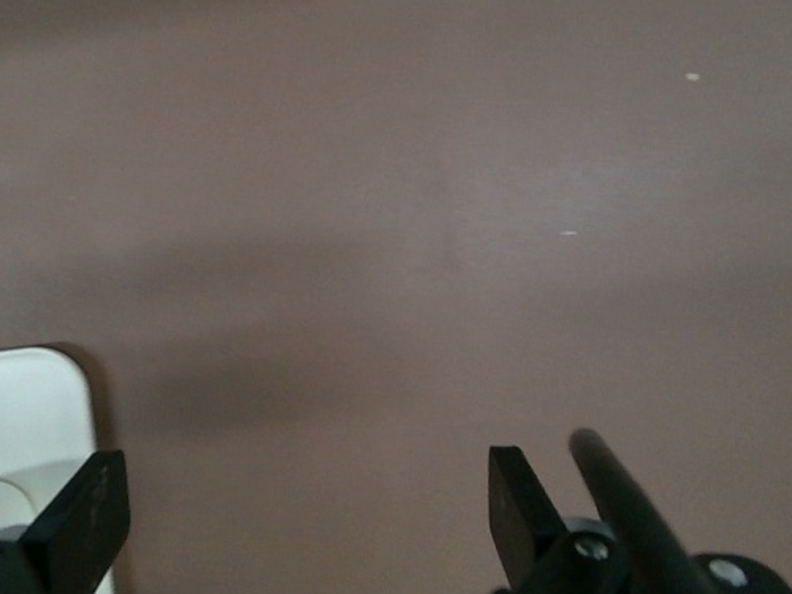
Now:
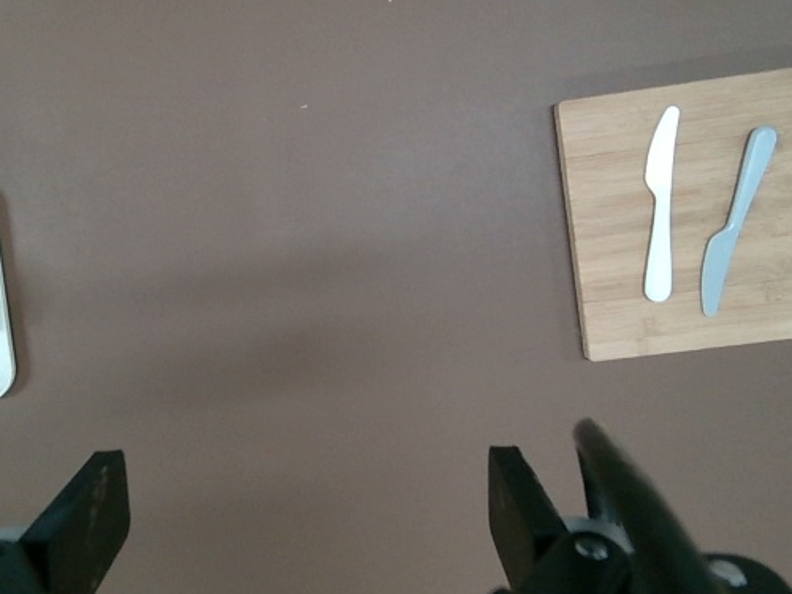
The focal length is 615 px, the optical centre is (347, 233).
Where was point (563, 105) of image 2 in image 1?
out of view
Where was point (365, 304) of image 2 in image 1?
hidden
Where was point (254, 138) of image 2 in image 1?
[494, 279]
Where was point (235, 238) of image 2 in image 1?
[465, 429]
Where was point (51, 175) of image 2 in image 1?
[178, 334]
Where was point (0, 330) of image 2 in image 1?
hidden
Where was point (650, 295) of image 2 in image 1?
out of view
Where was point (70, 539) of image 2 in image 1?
on the gripper
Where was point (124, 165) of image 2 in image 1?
[292, 320]
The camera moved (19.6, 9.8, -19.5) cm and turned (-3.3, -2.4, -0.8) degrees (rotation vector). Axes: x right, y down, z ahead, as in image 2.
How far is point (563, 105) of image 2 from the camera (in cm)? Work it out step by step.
In image 1: out of view, so can't triangulate
Estimated depth ≈ 54.4 cm
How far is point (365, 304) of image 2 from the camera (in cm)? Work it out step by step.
In image 1: hidden, so can't triangulate
Estimated depth ≈ 57.9 cm
